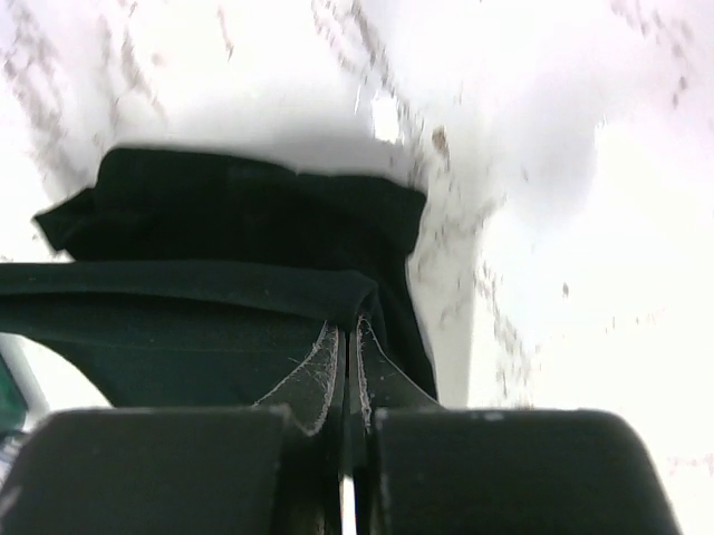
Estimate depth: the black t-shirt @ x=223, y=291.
It's 18.5 centimeters away.
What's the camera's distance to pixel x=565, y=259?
Somewhere near 20.7 centimeters.
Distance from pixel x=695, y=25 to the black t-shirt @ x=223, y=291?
Just about 20.3 centimeters.
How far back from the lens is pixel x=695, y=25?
It's 15.3 centimeters away.
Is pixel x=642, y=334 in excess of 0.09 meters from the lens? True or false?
True
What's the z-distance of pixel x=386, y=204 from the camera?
The camera is 22.3 centimeters from pixel x=386, y=204.
